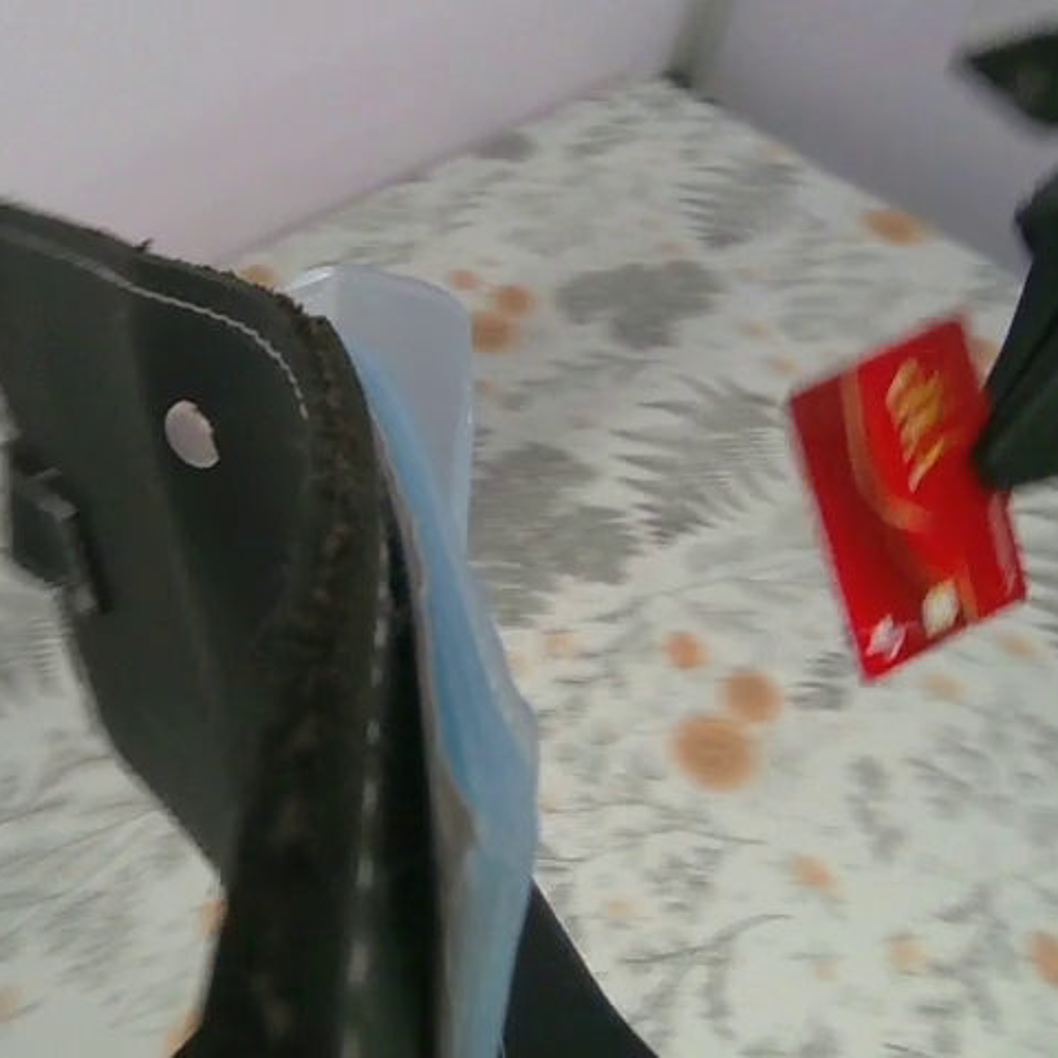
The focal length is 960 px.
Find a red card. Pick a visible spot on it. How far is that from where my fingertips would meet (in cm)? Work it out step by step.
Where the fingertips would meet: pixel (419, 871), depth ≈ 9.5 cm
Red card: pixel (887, 419), depth ≈ 23.6 cm
Ahead = object depth − fingertip depth = 23.6 − 9.5 = 14.1 cm
Right of the fingertips ≈ 11.9 cm
Down from the fingertips ≈ -6.1 cm
Distance = √(ahead² + right² + down²) = √(14.1² + 11.9² + (-6.1)²) = 19.4 cm
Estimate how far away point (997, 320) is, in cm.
68.4
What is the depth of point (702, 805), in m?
0.443
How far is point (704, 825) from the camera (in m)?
0.437
